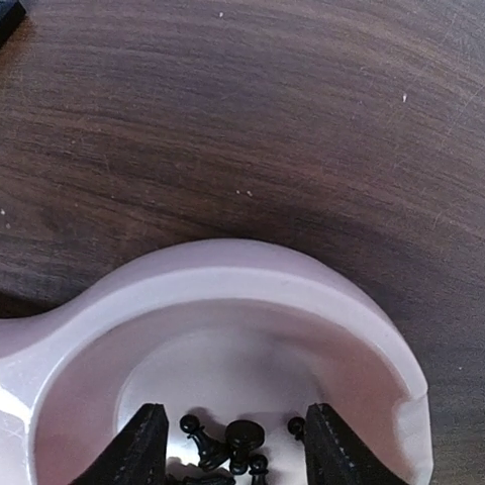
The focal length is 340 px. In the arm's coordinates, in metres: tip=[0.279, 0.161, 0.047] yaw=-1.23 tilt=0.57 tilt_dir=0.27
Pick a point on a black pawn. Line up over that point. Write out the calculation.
Black pawn: pixel (212, 452)
Going straight down, the gripper lands at: (232, 391)
Gap right in the picture ≈ -0.008 m
Gap up in the picture ≈ -0.026 m
Picture right, in the arm's axes = (cos(yaw), sin(yaw)) = (cos(-1.23), sin(-1.23)) = (0.334, -0.942)
Picture up, in the arm's axes = (-sin(yaw), cos(yaw)) = (0.942, 0.334)
Move = gap right × picture right + gap up × picture up = -0.008 × (0.334, -0.942) + (-0.026) × (0.942, 0.334) = (-0.027, -0.001) m
Goal = tip + move = (0.279, 0.161) + (-0.027, -0.001) = (0.252, 0.160) m
Distance to move = √((-0.027)² + (-0.001)²) = 0.027 m
Lined up before the move (within 0.02 m)? 0.027 ≥ 0.02, so no
